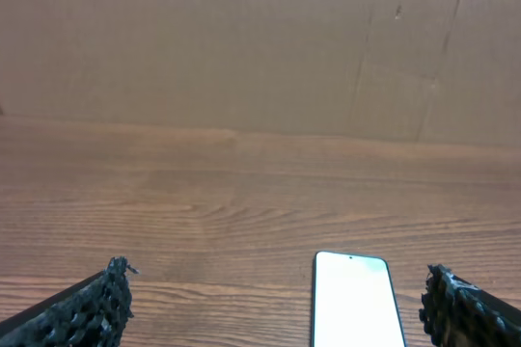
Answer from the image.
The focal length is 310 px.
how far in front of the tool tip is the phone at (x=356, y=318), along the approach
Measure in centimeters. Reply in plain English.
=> Depth-wise, along the approach, the phone at (x=356, y=318) lies in front of the fingers by 11.6 centimeters.
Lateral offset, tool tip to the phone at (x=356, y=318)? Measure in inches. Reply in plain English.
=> Measured sideways from the fingers, the position of the phone at (x=356, y=318) is 2.6 inches to the right.
